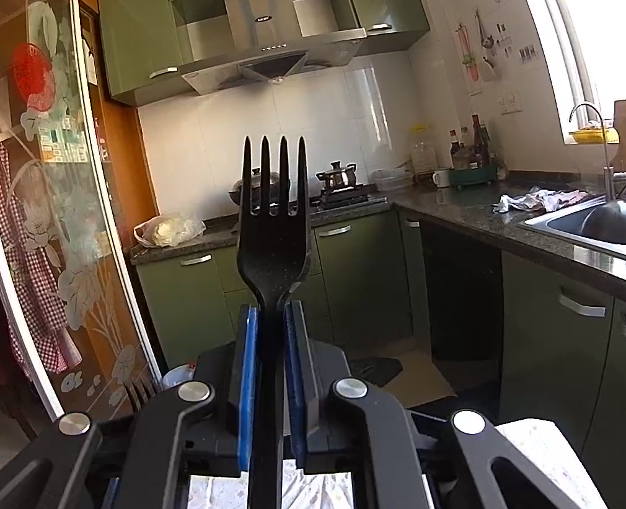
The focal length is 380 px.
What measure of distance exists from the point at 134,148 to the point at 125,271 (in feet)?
2.70

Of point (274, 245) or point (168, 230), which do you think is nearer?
point (274, 245)

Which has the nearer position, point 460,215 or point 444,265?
point 460,215

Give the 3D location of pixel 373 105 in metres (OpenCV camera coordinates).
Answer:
(0.392, -0.907, 2.222)

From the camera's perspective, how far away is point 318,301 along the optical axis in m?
1.86

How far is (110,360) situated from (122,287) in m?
0.39

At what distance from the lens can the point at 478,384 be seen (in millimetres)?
1179

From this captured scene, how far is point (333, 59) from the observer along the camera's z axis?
1973mm

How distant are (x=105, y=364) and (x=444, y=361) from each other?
1.39 metres

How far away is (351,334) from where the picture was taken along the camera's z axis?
1935 mm

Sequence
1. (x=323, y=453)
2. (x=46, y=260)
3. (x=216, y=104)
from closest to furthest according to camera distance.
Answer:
1. (x=323, y=453)
2. (x=46, y=260)
3. (x=216, y=104)

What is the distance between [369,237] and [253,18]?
1.31 metres

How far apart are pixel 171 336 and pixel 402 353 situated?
1.20m

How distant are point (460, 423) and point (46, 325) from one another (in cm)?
128.5

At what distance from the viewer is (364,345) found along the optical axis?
1.96m

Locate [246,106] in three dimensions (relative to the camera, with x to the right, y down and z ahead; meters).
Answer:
(-0.388, -0.885, 2.151)

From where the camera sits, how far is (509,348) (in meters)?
0.93

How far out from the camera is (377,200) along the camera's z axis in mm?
1828

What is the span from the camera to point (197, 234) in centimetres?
193.0

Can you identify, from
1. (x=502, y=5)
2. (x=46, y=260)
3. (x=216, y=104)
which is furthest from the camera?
(x=216, y=104)

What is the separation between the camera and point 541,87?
3.981 ft

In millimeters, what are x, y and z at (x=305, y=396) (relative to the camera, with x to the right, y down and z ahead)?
(-1, 32, 82)

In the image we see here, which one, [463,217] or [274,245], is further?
[463,217]
